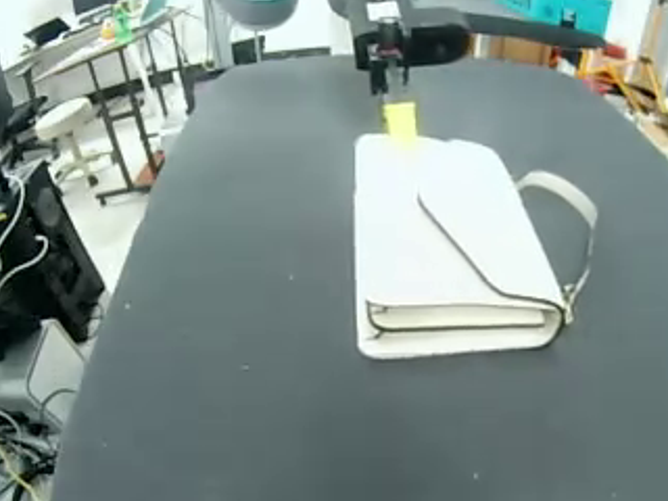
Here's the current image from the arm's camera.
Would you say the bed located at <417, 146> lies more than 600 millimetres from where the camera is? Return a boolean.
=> The camera can't see the bed from here.
